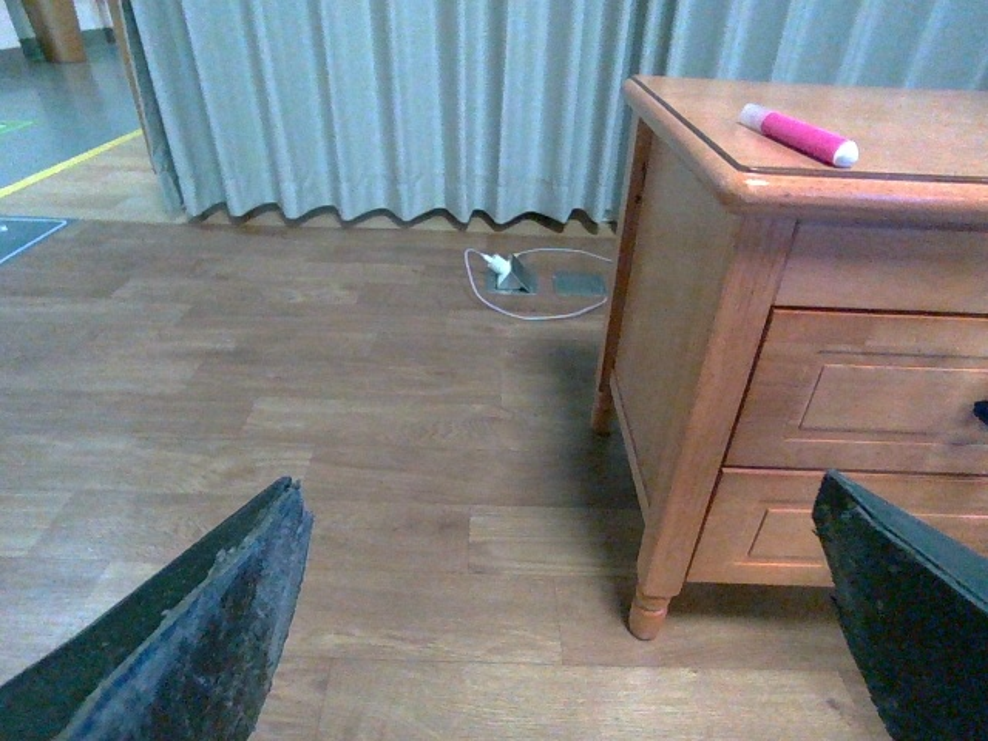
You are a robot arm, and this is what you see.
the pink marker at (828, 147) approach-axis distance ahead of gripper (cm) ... 32
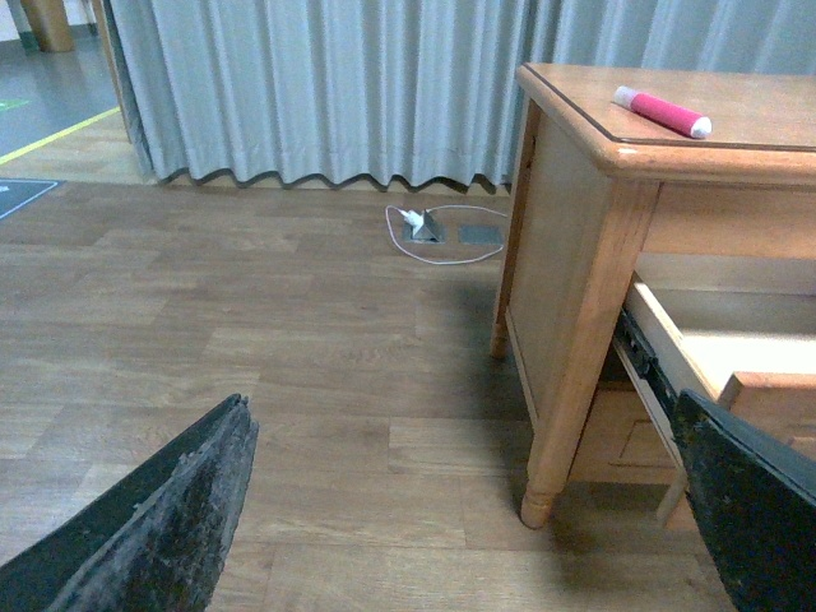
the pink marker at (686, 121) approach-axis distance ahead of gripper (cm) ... 32
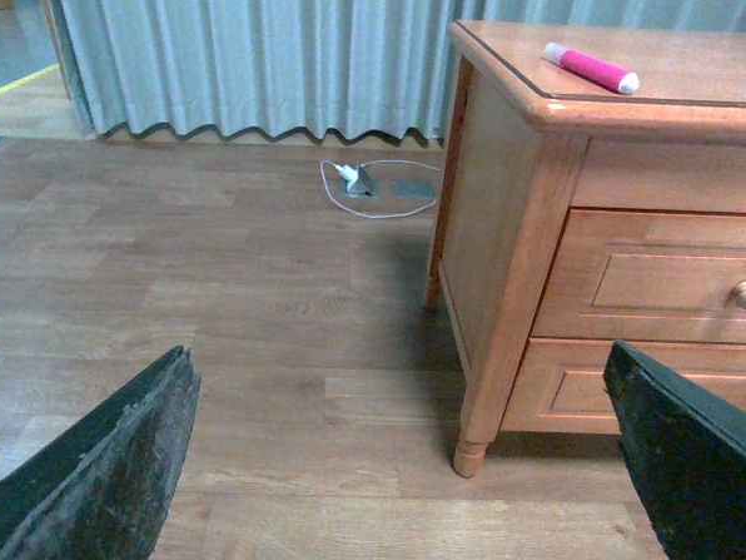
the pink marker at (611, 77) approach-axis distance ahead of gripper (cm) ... 33
